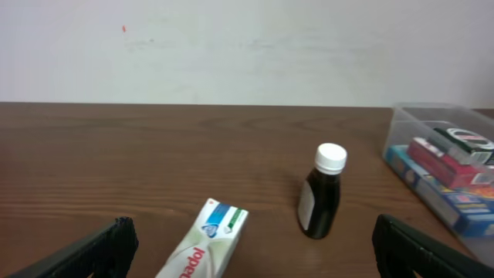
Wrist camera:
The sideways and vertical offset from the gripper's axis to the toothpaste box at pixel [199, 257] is 5 cm to the left and 13 cm down.
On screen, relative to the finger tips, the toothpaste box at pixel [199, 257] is lower.
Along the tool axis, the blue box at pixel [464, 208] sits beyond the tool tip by 16 cm.
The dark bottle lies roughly 19 cm from the fingertips.
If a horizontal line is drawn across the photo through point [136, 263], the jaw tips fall above it.
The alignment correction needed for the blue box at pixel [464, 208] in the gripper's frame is 25 cm to the right and 13 cm down.
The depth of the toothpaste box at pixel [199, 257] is 24 cm.
